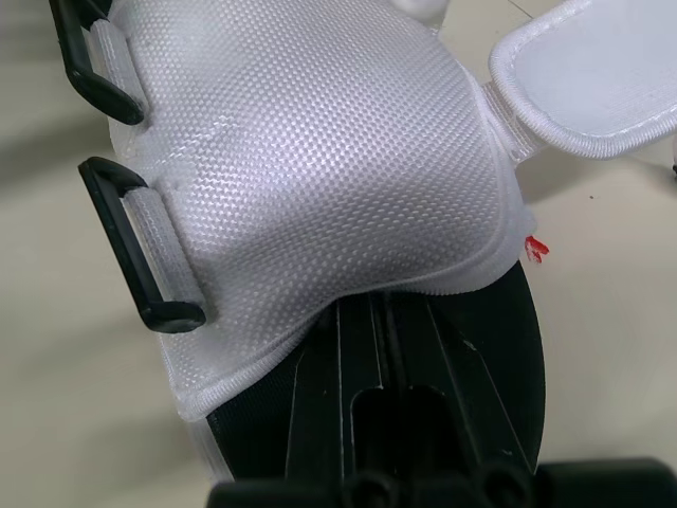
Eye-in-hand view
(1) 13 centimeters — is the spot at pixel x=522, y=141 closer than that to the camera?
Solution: Yes
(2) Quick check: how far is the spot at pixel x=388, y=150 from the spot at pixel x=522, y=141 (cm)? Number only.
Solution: 3.8
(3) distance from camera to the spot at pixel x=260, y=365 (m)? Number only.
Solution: 0.077
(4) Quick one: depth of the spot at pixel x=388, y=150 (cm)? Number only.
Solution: 7.4
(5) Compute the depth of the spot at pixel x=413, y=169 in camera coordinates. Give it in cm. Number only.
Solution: 7.4
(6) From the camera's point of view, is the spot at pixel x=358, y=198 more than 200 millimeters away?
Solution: No
